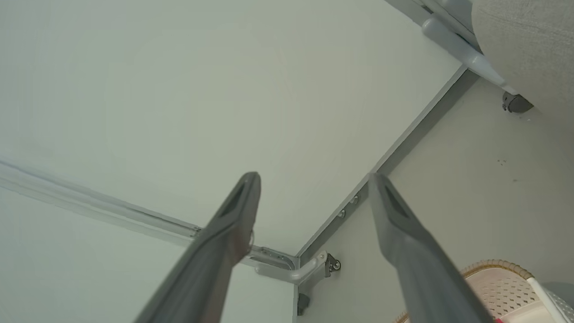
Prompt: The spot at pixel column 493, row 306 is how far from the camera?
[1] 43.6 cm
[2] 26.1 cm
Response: 1

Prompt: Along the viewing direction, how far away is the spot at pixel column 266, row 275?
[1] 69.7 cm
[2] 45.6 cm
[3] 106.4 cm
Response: 3

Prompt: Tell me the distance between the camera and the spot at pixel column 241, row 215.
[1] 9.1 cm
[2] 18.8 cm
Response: 1

